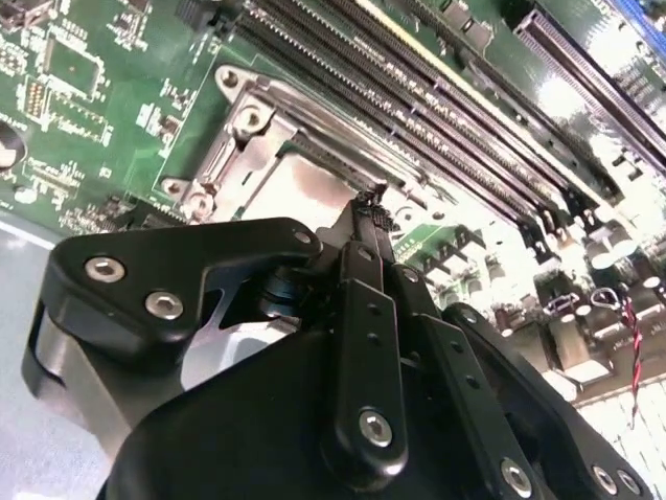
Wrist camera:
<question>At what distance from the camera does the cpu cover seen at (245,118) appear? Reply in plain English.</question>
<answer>Along the camera's viewing axis, the cpu cover seen at (245,118) is 0.139 metres out.</answer>
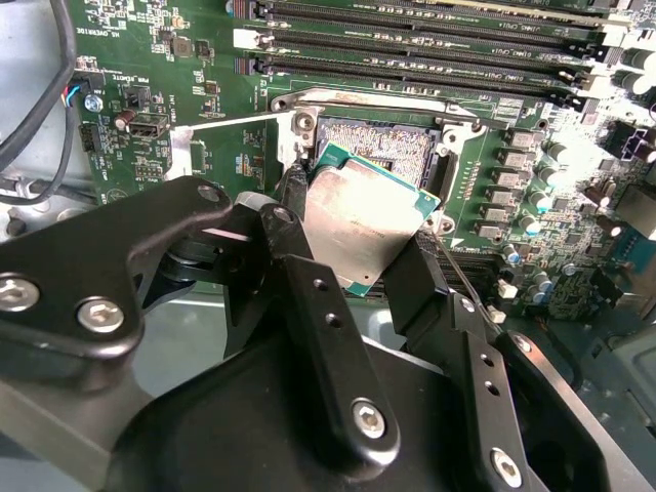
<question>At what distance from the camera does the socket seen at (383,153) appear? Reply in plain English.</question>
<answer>Along the camera's viewing axis, the socket seen at (383,153) is 0.200 metres out.</answer>
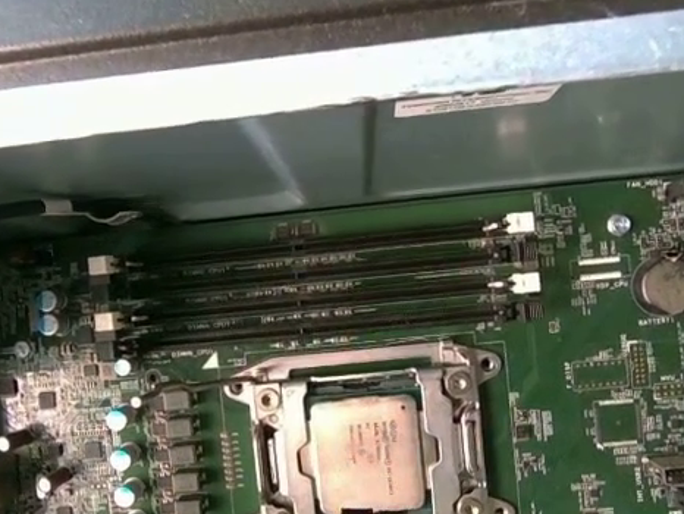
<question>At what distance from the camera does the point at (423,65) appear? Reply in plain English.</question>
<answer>Along the camera's viewing axis, the point at (423,65) is 0.070 metres out.</answer>
